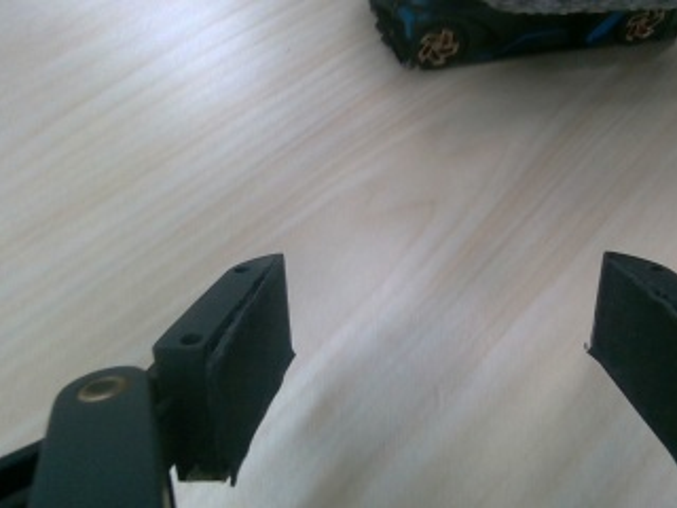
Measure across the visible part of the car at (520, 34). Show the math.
True size ≈ 13.0 cm
Edge pixels: (381, 34), (675, 34)
Size in the image = 675 − 381 = 294 px
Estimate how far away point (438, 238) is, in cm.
15.6
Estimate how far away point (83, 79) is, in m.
0.19
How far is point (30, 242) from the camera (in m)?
0.15
